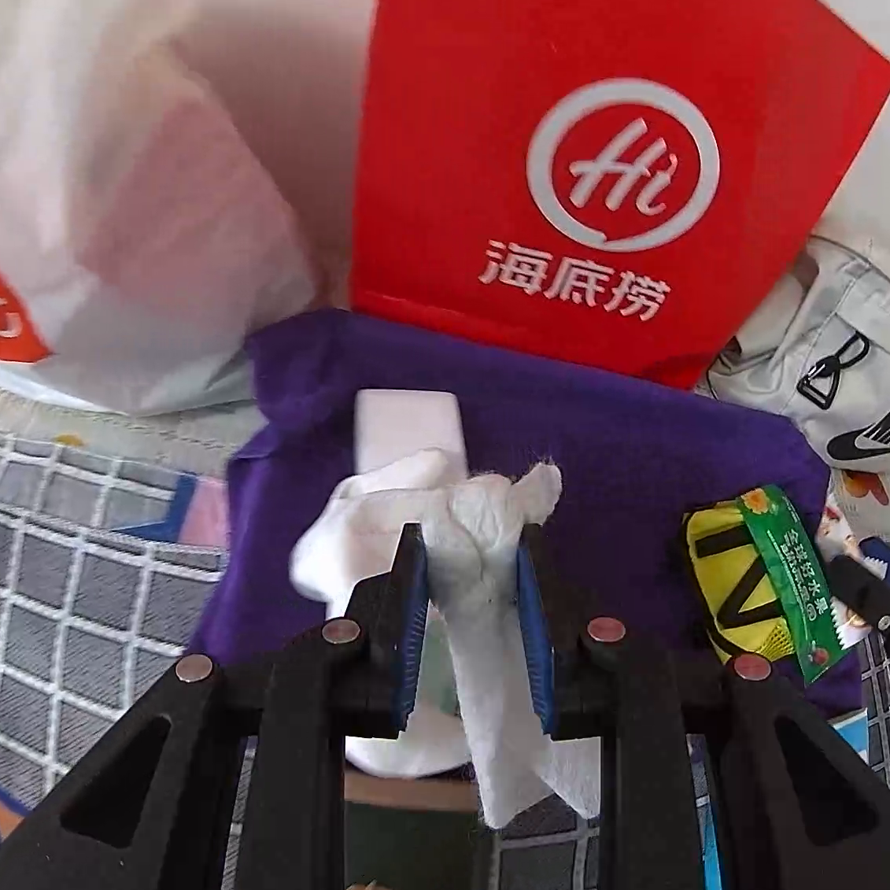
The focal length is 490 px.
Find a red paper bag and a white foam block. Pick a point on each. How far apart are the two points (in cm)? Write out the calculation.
Red paper bag: at (556, 105), depth ≈ 15.8 cm
White foam block: at (406, 420), depth ≈ 22.8 cm
Offset in the image plane ≈ 13.8 cm
Depth offset = 22.8 − 15.8 = 7.0 cm
Distance = √(offset in the image plane² + depth offset²) = √(13.8² + 7.0²) = 15.5 cm
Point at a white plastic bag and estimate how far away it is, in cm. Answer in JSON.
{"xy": [83, 183], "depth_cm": 9.8}
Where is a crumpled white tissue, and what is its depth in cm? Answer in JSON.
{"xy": [478, 563], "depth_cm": 10.9}
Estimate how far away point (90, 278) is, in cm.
12.2
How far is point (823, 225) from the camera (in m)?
0.229
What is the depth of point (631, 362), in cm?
27.4
